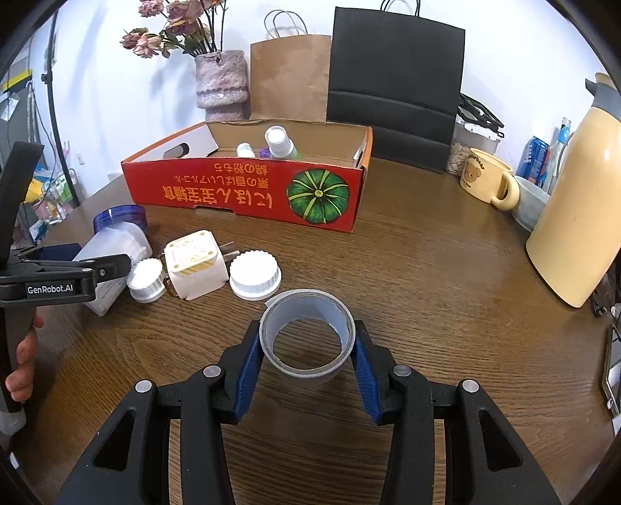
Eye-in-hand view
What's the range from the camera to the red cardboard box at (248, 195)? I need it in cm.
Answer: approx. 23.2 centimetres
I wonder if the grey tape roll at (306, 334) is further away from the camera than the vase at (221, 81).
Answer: no
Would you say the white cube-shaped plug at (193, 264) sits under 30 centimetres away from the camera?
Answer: yes
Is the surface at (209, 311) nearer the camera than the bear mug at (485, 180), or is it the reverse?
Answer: the surface at (209, 311)
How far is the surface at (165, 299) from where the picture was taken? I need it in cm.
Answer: approx. 16.9 centimetres
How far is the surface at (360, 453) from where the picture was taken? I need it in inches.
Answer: approx. 3.8 inches
